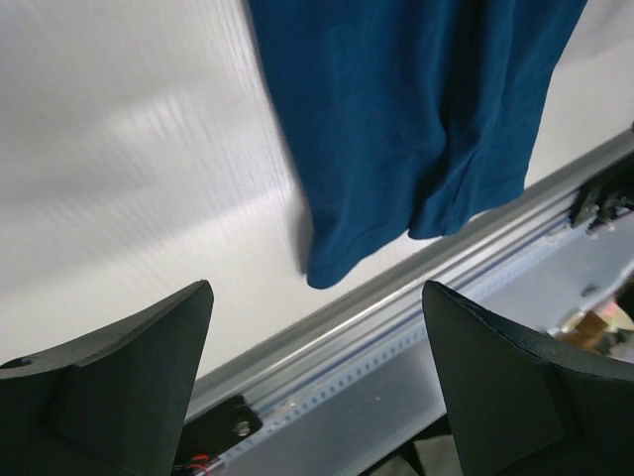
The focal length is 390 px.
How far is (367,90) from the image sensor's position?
187mm

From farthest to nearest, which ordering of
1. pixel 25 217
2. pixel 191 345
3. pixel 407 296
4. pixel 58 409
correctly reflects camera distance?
pixel 407 296, pixel 25 217, pixel 191 345, pixel 58 409

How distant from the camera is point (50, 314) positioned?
183 millimetres

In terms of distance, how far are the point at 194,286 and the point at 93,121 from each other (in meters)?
0.07

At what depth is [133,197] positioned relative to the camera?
0.17 metres

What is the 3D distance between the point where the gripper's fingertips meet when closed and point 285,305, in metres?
0.13

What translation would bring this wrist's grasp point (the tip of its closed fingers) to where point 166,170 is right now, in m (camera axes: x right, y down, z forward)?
(-0.064, -0.049, 0.017)

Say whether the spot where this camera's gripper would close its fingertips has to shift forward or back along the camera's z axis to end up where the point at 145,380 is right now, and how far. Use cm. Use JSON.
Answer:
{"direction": "back", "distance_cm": 5.6}

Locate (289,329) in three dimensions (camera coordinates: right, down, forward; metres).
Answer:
(-0.023, 0.065, 0.298)

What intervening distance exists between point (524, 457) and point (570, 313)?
0.88 meters

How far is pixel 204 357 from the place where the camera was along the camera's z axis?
26.6 centimetres

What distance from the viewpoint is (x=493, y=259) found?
16.15 inches

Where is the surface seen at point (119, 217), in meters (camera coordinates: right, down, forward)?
(-0.087, -0.012, 0.169)

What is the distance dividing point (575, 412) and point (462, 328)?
48 millimetres

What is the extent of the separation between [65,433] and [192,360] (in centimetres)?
6.3

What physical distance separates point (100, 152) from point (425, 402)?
2.136ft

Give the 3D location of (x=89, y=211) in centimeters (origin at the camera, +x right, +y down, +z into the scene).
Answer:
(-9.6, -1.4, 16.1)

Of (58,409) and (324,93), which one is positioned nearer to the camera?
(58,409)

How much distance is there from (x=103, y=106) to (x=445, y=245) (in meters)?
0.28

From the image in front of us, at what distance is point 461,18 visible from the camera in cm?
18.3

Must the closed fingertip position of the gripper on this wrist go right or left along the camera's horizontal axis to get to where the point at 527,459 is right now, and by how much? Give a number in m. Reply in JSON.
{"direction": "right", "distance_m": 0.043}

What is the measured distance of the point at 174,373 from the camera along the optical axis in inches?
4.41

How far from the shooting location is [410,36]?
174mm

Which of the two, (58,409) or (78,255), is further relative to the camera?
(78,255)

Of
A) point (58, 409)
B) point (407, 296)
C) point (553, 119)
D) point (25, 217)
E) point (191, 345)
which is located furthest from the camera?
point (407, 296)

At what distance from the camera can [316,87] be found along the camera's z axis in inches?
6.51
